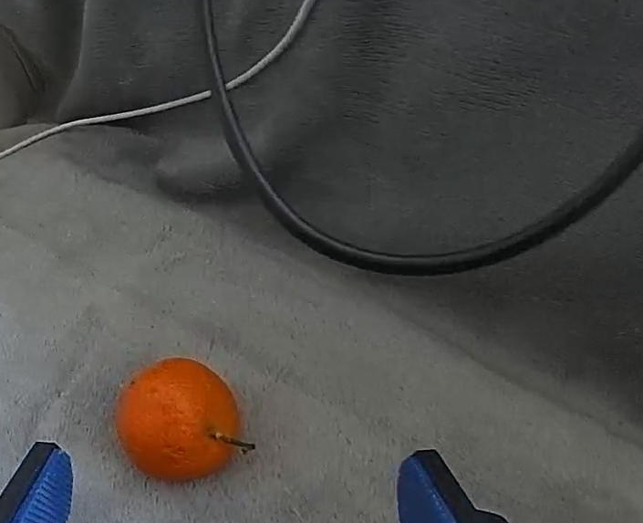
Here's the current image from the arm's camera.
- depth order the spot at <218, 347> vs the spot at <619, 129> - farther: The spot at <218, 347>
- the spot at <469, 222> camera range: 19.0 centimetres
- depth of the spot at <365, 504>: 15.6 centimetres
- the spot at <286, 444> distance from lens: 16.7 centimetres
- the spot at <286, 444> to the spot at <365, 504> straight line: 3.1 centimetres
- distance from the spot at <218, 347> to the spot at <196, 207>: 7.9 centimetres
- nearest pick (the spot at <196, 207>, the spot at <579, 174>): The spot at <579, 174>
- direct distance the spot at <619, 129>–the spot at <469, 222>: 6.8 centimetres
